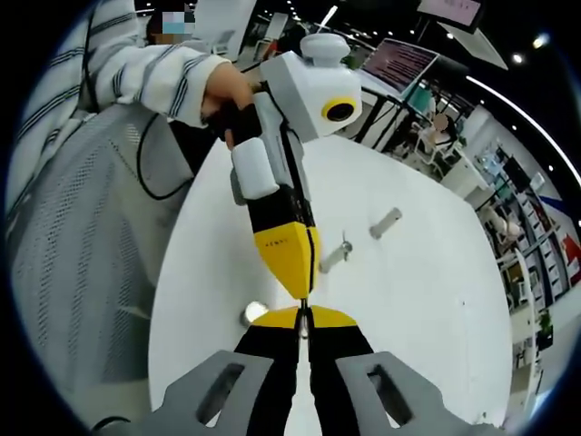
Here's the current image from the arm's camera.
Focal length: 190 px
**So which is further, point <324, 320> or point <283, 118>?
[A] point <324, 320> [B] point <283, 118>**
B

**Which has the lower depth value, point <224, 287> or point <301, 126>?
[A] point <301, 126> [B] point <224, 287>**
A

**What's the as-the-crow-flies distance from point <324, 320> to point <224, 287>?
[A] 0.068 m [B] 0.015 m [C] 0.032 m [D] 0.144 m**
D

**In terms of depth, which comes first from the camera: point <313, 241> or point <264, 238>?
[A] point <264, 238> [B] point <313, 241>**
A

